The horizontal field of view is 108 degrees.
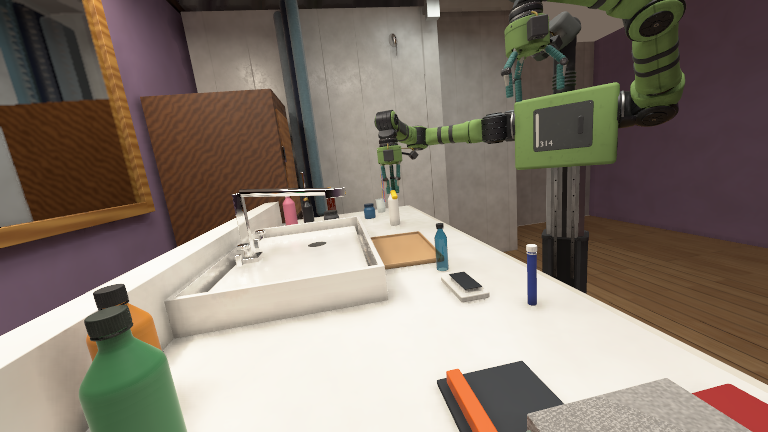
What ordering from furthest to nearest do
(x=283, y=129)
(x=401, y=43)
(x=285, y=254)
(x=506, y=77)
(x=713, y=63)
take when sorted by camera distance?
1. (x=713, y=63)
2. (x=401, y=43)
3. (x=283, y=129)
4. (x=285, y=254)
5. (x=506, y=77)

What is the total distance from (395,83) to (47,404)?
2699 millimetres

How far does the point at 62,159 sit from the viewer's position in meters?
1.112

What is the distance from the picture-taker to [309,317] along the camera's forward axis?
64.7 cm

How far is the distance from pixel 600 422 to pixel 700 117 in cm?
462.3

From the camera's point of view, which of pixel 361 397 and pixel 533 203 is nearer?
pixel 361 397

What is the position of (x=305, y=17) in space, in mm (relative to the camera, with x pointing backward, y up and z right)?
(-2363, 1662, -657)

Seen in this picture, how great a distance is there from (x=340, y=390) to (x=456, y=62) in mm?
3313

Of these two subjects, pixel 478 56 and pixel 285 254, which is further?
pixel 478 56

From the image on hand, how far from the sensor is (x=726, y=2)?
2863 mm

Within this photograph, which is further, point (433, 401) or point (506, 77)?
point (506, 77)

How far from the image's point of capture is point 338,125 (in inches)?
100.38

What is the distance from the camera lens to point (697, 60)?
10.310 feet

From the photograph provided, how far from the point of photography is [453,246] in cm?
104.2

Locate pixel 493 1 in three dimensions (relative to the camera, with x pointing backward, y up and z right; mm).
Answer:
(-2800, 2128, 1087)

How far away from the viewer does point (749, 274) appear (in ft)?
7.735

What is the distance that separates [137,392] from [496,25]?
3.802 metres

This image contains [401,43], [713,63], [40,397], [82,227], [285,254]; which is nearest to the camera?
[40,397]

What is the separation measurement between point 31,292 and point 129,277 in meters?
0.801

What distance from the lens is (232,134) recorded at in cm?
174.9

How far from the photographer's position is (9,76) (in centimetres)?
96.3

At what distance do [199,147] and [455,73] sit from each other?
8.367 feet

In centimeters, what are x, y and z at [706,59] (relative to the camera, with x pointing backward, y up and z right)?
(-306.8, 170.2, 350.6)
